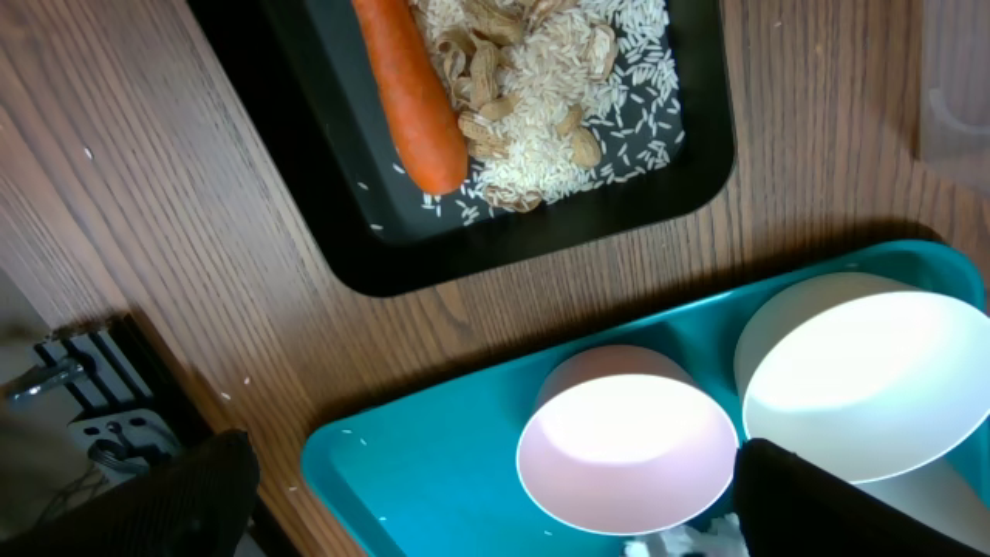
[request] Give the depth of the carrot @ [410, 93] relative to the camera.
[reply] Maybe 8.4 inches.
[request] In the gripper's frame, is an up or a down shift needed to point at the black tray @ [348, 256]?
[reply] In the end effector's frame, pointing straight at the black tray @ [348, 256] requires the gripper to move down.
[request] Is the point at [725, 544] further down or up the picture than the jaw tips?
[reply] In the picture, the point at [725, 544] appears further down.
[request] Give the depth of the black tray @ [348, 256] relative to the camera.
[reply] Maybe 9.8 inches.
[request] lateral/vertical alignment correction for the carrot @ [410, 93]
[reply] 1.4 inches to the left and 1.9 inches up should do it.
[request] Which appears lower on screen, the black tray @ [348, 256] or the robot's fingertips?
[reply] The robot's fingertips are lower in the picture.
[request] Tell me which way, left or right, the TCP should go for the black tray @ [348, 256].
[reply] Left, I think.
